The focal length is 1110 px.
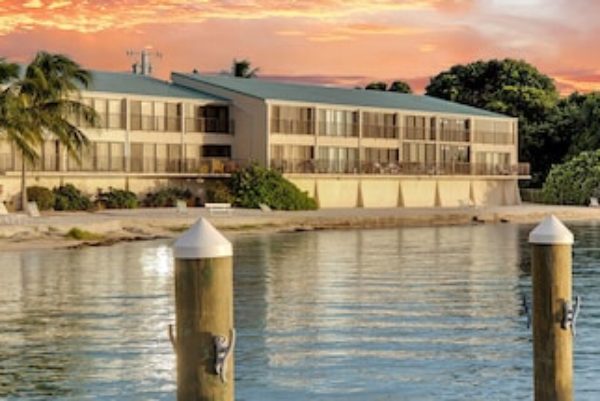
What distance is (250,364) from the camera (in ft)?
66.3

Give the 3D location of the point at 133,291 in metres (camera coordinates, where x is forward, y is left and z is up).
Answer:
(32.10, 4.73, -2.60)

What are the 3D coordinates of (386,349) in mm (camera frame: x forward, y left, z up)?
(21423, -1677, -2884)

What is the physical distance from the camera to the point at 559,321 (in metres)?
10.0

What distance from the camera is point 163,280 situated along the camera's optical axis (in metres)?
35.0

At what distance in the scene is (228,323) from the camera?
8.39m

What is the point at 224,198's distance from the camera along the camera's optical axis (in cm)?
7430

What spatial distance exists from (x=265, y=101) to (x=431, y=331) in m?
56.3

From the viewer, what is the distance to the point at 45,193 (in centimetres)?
6675

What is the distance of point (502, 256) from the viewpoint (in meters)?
45.4

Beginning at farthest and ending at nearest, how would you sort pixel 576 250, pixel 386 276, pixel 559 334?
1. pixel 576 250
2. pixel 386 276
3. pixel 559 334

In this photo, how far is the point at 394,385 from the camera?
17.8m

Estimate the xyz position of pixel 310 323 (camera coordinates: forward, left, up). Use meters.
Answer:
(25.24, -0.24, -2.79)

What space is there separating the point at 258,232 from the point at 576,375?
46760mm

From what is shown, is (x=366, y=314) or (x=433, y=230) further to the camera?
(x=433, y=230)

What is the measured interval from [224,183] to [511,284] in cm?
4401

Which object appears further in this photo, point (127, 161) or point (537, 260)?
point (127, 161)

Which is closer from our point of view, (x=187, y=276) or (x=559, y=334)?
(x=187, y=276)

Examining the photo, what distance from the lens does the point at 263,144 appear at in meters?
78.9

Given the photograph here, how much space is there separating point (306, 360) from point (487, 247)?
106ft

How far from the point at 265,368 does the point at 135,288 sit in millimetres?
14026

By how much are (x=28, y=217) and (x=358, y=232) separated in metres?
19.3

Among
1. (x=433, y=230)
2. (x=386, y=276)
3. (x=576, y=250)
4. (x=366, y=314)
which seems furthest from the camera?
(x=433, y=230)
